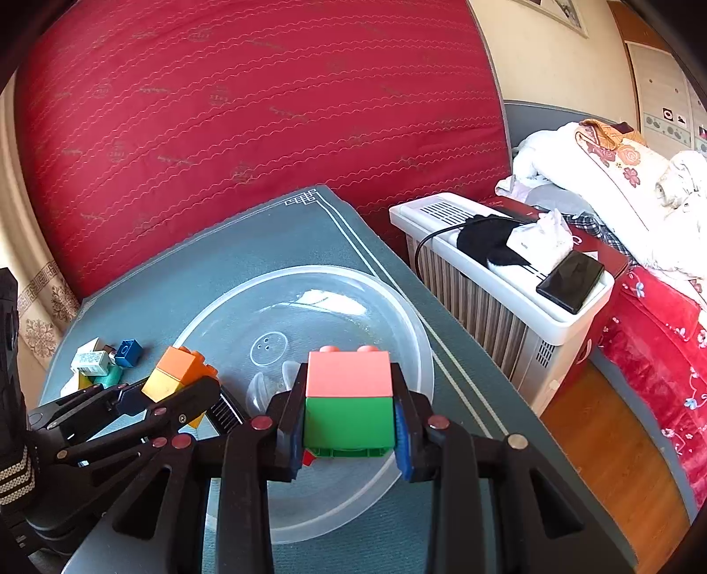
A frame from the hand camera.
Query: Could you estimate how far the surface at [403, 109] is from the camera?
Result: 62.6 centimetres
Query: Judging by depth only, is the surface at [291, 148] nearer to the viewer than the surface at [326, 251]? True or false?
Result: false
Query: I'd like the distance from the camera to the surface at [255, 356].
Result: 22.6 centimetres
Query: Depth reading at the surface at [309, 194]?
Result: 54.9 centimetres
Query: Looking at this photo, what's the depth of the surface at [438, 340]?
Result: 21.0 centimetres
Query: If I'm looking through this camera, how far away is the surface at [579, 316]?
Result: 27.1 centimetres
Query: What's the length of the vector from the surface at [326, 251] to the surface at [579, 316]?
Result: 36.4 centimetres
